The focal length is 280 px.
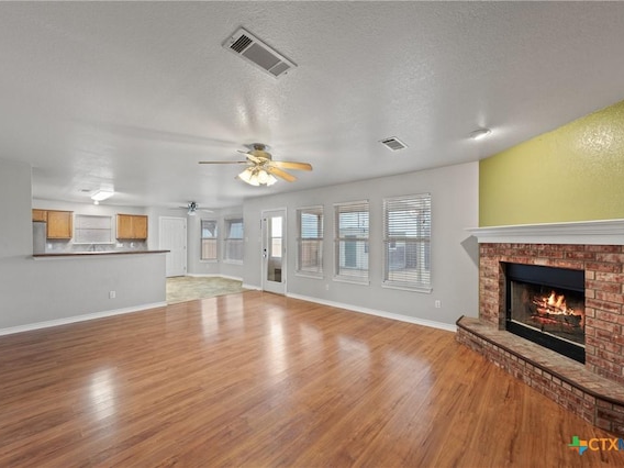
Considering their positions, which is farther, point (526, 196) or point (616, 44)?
point (526, 196)

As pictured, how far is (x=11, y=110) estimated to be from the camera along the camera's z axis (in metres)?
2.38

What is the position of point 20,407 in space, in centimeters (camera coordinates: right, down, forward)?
(-243, 144, 228)

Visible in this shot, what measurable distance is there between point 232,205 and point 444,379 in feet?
26.1

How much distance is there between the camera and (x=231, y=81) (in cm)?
198

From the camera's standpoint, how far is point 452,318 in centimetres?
423

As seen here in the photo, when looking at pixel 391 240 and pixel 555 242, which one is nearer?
pixel 555 242

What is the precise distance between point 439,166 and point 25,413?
17.6 feet

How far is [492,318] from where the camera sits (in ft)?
11.7

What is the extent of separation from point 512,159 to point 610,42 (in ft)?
6.71

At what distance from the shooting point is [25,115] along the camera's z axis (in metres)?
2.50

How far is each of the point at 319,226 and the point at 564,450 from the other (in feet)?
15.8

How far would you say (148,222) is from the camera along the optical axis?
9.30m

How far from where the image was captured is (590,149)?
2563mm

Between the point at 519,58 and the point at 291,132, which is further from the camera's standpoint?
the point at 291,132

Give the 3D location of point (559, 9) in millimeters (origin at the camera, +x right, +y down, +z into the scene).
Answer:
(1218, -1104, 1361)

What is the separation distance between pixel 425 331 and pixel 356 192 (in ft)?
8.94

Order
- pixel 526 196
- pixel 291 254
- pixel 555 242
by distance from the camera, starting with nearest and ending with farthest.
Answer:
pixel 555 242, pixel 526 196, pixel 291 254

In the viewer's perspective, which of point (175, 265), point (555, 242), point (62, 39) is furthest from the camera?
point (175, 265)

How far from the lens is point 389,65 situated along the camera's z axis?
5.89 feet

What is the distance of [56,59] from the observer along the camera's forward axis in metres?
1.71

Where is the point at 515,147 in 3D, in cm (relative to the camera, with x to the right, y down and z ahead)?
(251, -106, 340)

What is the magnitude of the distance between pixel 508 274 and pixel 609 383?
1.48 m
